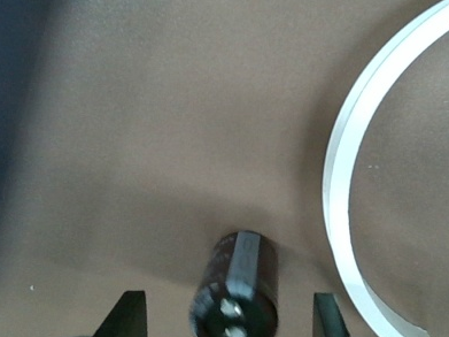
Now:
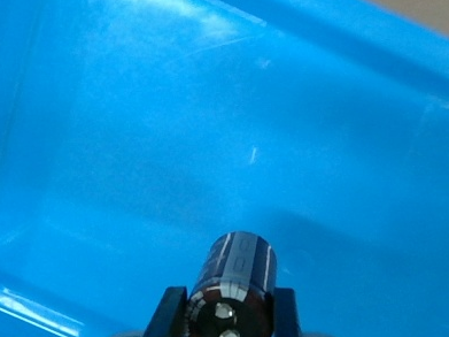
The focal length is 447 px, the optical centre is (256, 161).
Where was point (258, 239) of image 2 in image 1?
moved
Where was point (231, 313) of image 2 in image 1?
moved
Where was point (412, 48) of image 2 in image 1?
out of view
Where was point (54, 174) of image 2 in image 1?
out of view
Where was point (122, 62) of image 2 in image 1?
out of view
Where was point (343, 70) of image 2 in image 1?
out of view
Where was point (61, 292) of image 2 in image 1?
out of view
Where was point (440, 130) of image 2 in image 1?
out of view
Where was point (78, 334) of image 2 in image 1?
out of view
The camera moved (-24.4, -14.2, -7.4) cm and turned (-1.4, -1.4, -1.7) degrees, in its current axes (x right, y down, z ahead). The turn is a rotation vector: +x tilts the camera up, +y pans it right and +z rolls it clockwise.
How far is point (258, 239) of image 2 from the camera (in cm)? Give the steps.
In image 1: it moved, so can't triangulate
Depth ~ 18.1 cm
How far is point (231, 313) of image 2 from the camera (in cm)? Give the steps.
In image 1: it moved, so can't triangulate
Depth ~ 14.3 cm
